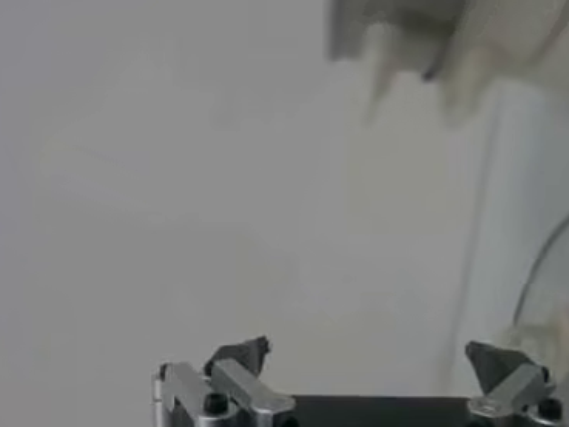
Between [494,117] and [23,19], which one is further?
[23,19]

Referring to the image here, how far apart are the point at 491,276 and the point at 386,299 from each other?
0.153 meters

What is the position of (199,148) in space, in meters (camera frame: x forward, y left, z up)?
(0.705, 0.111, 0.087)

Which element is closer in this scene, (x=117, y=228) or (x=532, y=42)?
(x=532, y=42)

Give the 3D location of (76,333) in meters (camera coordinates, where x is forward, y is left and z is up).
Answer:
(0.753, 0.291, -0.170)

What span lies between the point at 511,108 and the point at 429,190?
0.147 metres

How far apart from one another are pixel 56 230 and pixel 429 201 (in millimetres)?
516

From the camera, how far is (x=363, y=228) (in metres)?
0.674

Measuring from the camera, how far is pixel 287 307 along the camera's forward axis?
2.291 feet

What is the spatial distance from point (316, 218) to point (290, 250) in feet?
0.186

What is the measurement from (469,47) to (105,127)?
561 millimetres

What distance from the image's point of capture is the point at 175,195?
715 mm

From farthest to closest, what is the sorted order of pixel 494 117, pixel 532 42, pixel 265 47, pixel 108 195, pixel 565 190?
1. pixel 108 195
2. pixel 265 47
3. pixel 494 117
4. pixel 565 190
5. pixel 532 42

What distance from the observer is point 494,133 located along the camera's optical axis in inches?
24.24

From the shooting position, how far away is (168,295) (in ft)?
2.381

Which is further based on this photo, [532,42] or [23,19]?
[23,19]

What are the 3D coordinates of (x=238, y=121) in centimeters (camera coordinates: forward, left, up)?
(69.4, 5.9, 12.3)

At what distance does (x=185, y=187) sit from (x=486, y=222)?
0.401 metres

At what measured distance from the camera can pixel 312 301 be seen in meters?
0.692

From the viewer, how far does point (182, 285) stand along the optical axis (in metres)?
0.721

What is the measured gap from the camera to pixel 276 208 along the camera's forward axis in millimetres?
692

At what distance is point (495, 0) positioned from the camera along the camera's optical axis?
0.840 feet

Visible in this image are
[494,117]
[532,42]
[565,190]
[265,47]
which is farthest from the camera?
[265,47]
